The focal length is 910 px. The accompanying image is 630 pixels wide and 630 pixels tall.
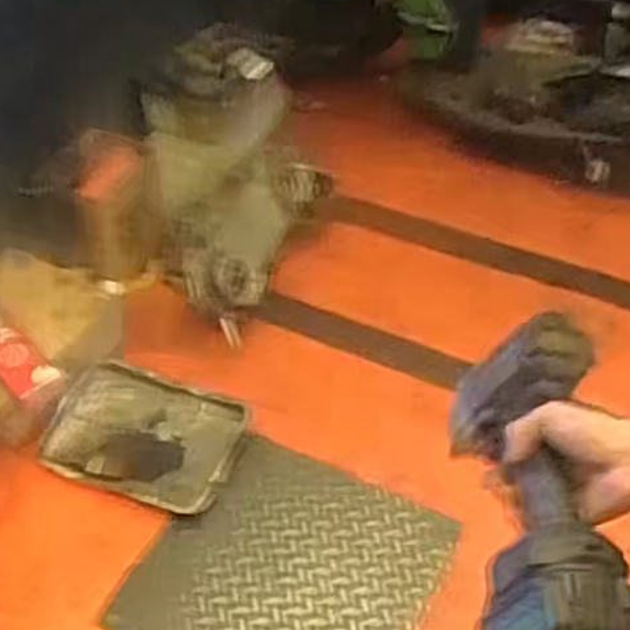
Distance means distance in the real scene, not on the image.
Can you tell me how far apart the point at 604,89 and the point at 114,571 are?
1.547 meters

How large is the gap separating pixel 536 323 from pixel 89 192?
147.5 centimetres

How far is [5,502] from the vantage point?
5.575 feet

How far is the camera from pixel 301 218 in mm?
2375

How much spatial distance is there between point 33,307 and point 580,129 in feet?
4.358

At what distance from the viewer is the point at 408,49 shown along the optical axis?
2.621m

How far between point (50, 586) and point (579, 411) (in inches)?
47.13

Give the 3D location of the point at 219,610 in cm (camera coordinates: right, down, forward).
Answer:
(-16.6, 51.9, 155.9)

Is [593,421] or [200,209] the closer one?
[593,421]

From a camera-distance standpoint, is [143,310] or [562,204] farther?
[562,204]

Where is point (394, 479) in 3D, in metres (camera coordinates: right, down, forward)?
(0.156, 0.324, 1.784)

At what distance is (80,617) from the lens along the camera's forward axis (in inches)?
60.56

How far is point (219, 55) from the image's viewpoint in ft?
7.646

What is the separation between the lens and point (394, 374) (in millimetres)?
1857

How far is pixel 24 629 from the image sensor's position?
1521 millimetres

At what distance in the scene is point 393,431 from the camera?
181.6 centimetres

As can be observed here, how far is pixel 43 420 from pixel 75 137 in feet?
2.088

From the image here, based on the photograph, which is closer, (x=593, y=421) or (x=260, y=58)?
(x=593, y=421)

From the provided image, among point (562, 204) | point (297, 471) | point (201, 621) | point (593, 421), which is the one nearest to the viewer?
point (593, 421)

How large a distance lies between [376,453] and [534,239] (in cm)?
72.9

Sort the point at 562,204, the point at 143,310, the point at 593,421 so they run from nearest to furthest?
the point at 593,421
the point at 143,310
the point at 562,204

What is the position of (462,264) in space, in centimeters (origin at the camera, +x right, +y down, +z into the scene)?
(35.8, -12.1, 226.6)

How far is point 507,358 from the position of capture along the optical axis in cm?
71.9
